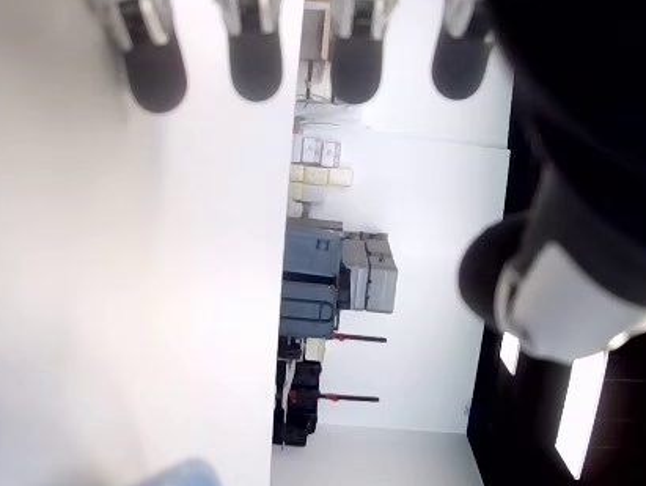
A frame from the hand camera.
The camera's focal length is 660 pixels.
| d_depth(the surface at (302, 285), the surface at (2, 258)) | 342 cm |
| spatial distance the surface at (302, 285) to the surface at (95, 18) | 341 cm |
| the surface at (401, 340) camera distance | 420 cm |
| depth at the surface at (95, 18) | 11 cm |
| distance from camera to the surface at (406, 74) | 405 cm |
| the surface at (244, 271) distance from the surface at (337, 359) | 393 cm |
